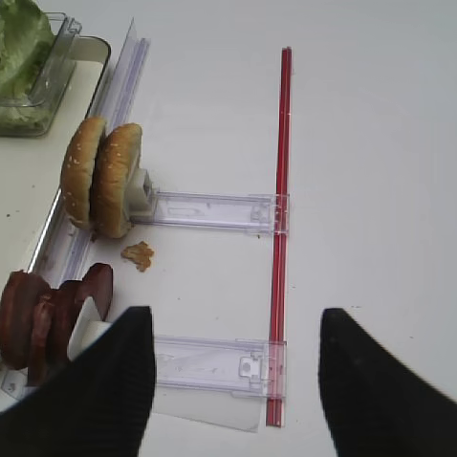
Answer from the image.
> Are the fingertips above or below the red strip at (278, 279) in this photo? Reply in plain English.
In the photo, the fingertips are below the red strip at (278, 279).
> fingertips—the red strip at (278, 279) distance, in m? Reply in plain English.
0.249 m in a straight line.
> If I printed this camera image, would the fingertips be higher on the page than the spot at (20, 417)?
Yes.
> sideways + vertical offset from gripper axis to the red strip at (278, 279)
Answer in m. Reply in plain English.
The gripper should go 0.034 m to the right and 0.108 m down.
